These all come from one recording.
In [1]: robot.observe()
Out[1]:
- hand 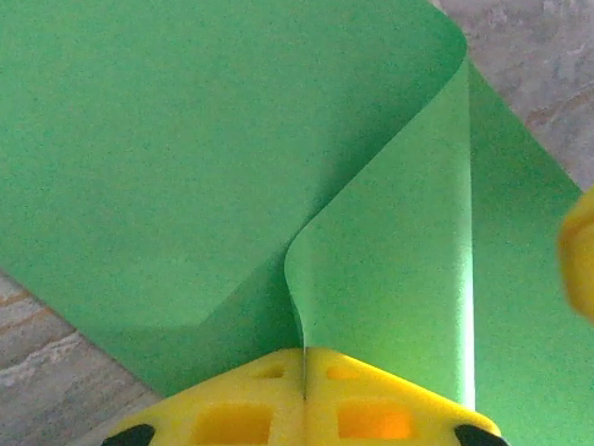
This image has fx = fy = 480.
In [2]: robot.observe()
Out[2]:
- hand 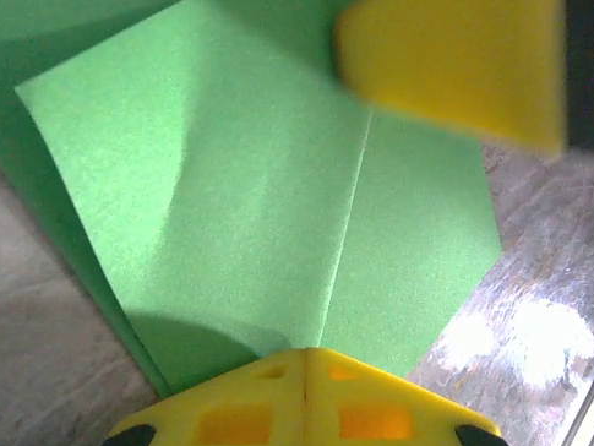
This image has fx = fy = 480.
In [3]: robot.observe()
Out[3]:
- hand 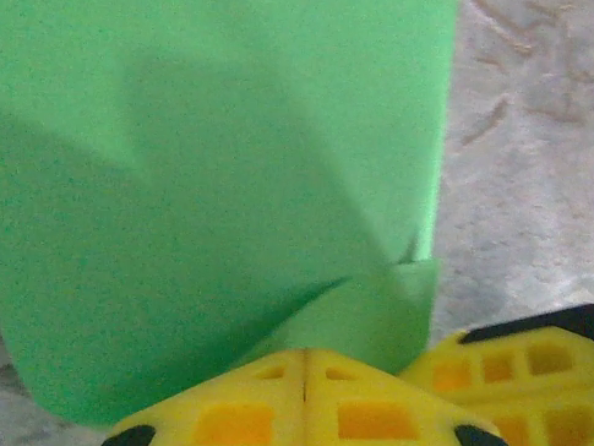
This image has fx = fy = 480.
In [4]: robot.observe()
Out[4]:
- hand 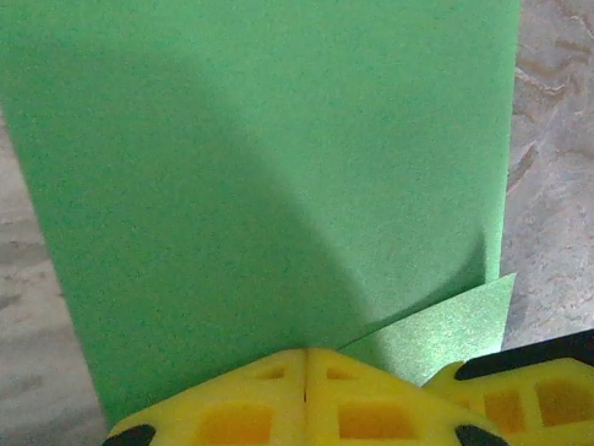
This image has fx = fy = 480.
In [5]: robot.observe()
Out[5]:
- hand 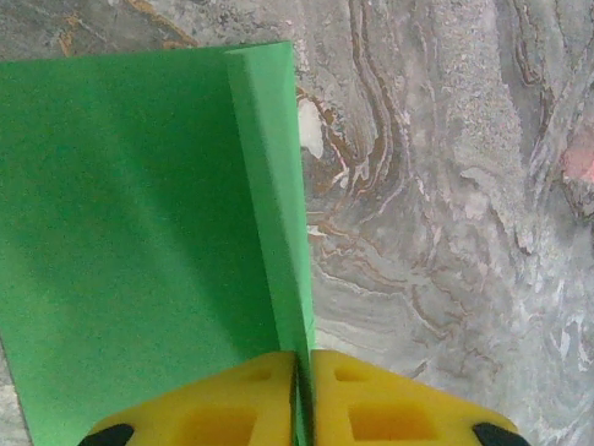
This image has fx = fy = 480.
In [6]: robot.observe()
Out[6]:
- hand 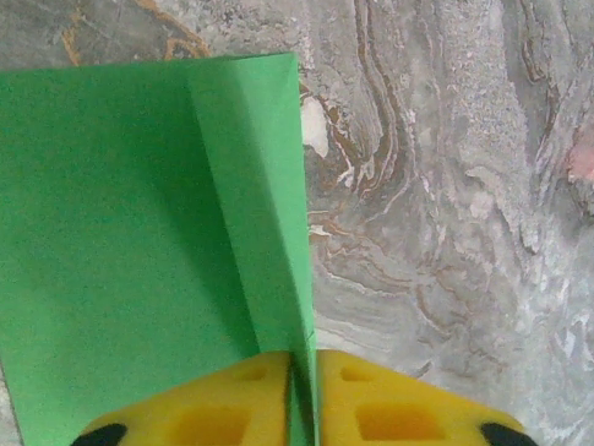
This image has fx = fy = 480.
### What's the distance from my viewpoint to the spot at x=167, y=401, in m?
0.072

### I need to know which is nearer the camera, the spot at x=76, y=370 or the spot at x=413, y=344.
spot at x=76, y=370

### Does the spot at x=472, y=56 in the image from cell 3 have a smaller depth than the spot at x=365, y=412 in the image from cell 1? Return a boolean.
false

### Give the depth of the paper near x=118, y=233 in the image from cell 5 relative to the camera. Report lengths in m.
0.110

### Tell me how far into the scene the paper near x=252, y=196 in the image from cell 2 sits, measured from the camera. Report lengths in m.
0.081

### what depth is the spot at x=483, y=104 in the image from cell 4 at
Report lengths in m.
0.110

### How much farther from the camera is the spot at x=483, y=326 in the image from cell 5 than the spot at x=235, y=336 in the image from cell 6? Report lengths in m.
0.154

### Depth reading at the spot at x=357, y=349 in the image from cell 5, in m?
0.210

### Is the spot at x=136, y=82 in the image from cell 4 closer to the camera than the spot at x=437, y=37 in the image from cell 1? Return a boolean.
true

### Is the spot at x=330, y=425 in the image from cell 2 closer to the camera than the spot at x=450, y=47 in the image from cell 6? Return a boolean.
true

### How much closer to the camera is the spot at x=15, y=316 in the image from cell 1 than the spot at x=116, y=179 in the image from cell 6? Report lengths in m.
0.036

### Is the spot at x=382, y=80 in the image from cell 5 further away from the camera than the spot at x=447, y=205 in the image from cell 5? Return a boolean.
false

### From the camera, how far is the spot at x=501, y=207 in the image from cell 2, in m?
0.141

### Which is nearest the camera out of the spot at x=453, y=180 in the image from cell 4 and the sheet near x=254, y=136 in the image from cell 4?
sheet near x=254, y=136 in the image from cell 4

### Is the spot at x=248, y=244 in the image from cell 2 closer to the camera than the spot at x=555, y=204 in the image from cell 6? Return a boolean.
true

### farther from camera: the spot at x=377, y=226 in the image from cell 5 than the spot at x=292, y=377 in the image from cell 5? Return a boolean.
true

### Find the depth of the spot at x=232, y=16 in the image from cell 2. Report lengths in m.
0.074

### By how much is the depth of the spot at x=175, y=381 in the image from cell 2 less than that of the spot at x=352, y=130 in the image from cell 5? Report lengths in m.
0.099

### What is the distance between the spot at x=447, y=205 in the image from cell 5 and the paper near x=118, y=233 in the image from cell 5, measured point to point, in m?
0.169

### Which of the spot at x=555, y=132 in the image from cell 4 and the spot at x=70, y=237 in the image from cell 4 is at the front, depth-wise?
spot at x=70, y=237 in the image from cell 4

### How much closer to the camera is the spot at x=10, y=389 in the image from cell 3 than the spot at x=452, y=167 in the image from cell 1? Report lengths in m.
0.042

